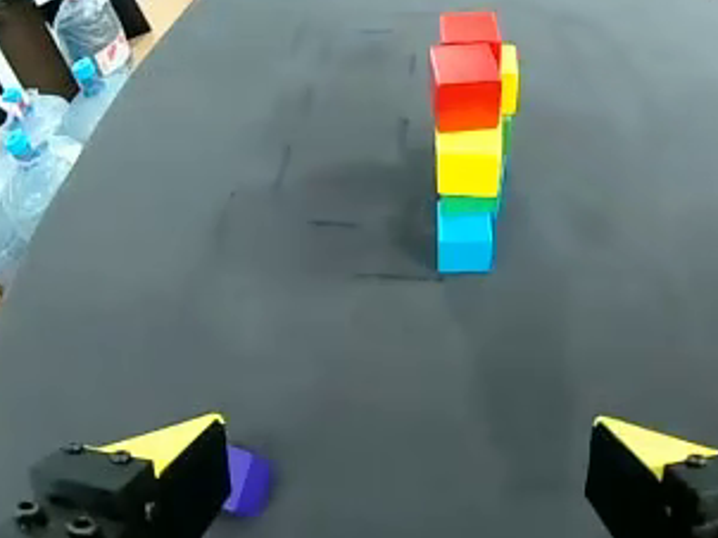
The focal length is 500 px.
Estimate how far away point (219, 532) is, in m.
0.21
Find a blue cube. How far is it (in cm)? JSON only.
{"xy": [464, 232], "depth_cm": 27.2}
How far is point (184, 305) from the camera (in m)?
0.29
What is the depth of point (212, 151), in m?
0.37
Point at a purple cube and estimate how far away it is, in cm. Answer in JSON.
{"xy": [248, 470], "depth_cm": 20.4}
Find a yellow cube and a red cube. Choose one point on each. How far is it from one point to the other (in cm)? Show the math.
Yellow cube: at (469, 158), depth ≈ 23.0 cm
Red cube: at (464, 70), depth ≈ 21.5 cm
Gap in the image plane ≈ 3.8 cm
Depth gap = 23.0 - 21.5 = 1.5 cm
Distance = sqrt(gap in the image plane^2 + depth gap^2) = sqrt(3.8^2 + 1.5^2) = 4.1 cm
